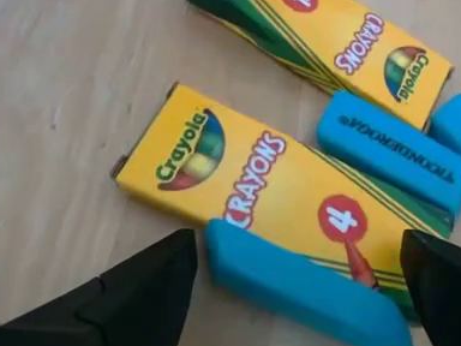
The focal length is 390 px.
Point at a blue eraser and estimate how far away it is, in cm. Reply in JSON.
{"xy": [265, 273], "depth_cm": 9.8}
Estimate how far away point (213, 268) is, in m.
0.101
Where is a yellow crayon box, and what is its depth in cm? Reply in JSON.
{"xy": [317, 30], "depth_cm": 13.2}
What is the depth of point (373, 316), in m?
0.100
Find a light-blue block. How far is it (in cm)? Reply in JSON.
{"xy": [365, 136], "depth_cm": 12.3}
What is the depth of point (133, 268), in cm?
7.9
